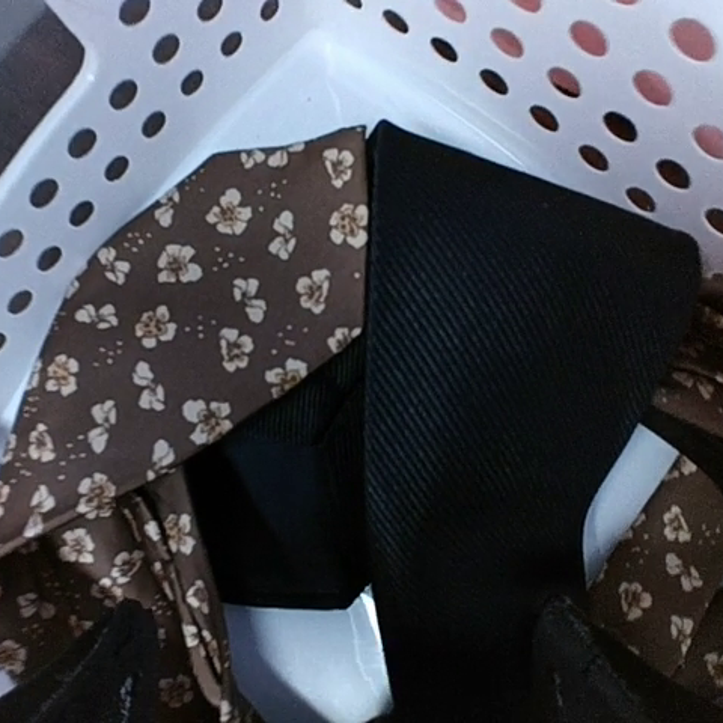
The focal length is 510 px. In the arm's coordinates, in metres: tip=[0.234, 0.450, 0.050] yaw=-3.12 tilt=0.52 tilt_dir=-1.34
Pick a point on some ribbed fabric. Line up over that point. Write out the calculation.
Ribbed fabric: at (529, 305)
Spot straight below the gripper: (355, 588)
Gap right in the picture ≈ 0.034 m
Gap up in the picture ≈ 0.062 m
Picture right, in the arm's axes = (cos(yaw), sin(yaw)) = (cos(-3.12), sin(-3.12)) = (-1.000, -0.022)
Picture up, in the arm's axes = (-sin(yaw), cos(yaw)) = (0.022, -1.000)
Move = gap right × picture right + gap up × picture up = 0.034 × (-1.000, -0.022) + 0.062 × (0.022, -1.000) = (-0.033, -0.063) m
Target = tip + move = (0.234, 0.450) + (-0.033, -0.063) = (0.201, 0.387) m
Length of the move = √((-0.033)² + (-0.063)²) = 0.071 m
Lined up before moving (within 0.02 m)? 0.071 ≥ 0.02, so no
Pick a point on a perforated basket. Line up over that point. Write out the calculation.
Perforated basket: at (663, 109)
Spot straight below the gripper: (355, 588)
Gap right in the picture ≈ 0.065 m
Gap up in the picture ≈ 0.098 m
Picture right, in the arm's axes = (cos(yaw), sin(yaw)) = (cos(-3.12), sin(-3.12)) = (-1.000, -0.022)
Picture up, in the arm's axes = (-sin(yaw), cos(yaw)) = (0.022, -1.000)
Move = gap right × picture right + gap up × picture up = 0.065 × (-1.000, -0.022) + 0.098 × (0.022, -1.000) = (-0.063, -0.099) m
Target = tip + move = (0.234, 0.450) + (-0.063, -0.099) = (0.171, 0.351) m
Length of the move = √((-0.063)² + (-0.099)²) = 0.117 m
Lined up before moving (within 0.02 m)? 0.117 ≥ 0.02, so no
